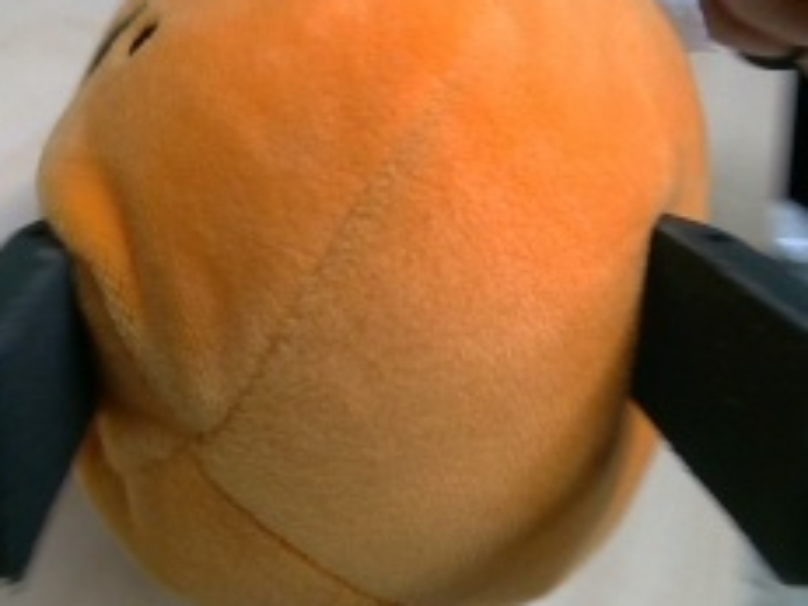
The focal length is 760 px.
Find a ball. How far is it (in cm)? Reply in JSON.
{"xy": [379, 239], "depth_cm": 7.4}
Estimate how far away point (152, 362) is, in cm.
7.9
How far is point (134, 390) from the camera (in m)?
0.083
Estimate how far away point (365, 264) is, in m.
0.073
